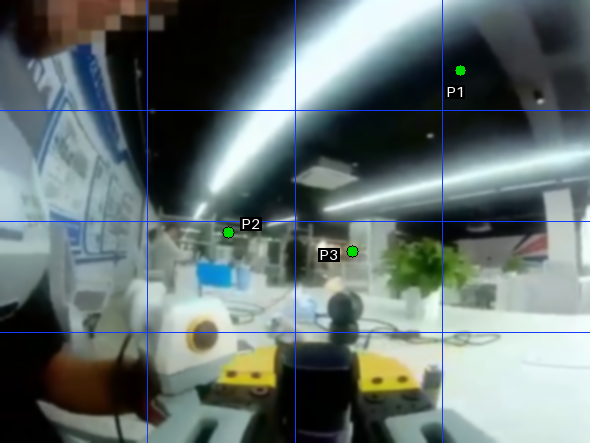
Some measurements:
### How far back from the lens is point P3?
That's 5.10 m.

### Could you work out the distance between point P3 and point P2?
Just about 2.72 m.

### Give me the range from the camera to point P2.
It's roughly 5.39 m from the lens.

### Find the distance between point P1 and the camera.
Around 1.62 m.

